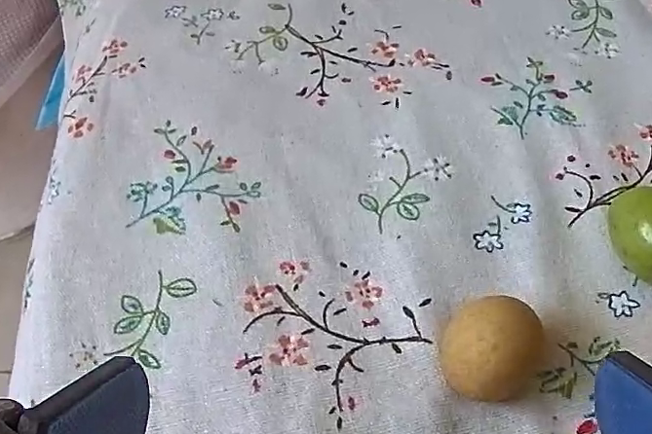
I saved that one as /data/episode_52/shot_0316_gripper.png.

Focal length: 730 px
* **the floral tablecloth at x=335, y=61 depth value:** 28.2cm.
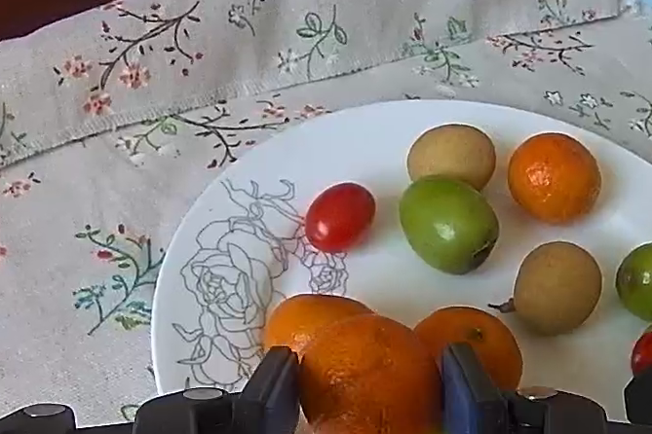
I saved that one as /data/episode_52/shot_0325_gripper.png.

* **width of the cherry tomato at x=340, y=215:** 2.0cm.
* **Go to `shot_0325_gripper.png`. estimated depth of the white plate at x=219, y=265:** 21.4cm.
